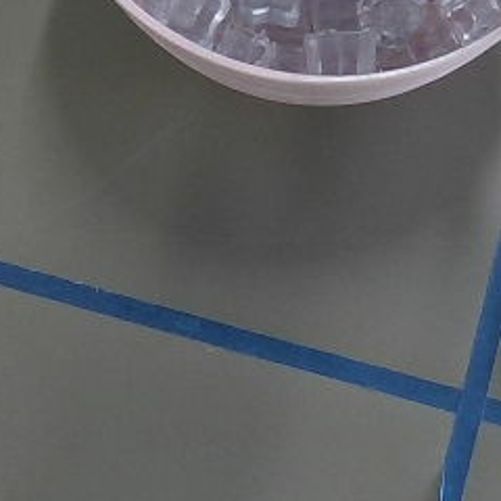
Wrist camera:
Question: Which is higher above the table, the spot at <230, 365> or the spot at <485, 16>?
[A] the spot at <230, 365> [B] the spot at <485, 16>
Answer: [B]

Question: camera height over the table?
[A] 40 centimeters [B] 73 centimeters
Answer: [A]

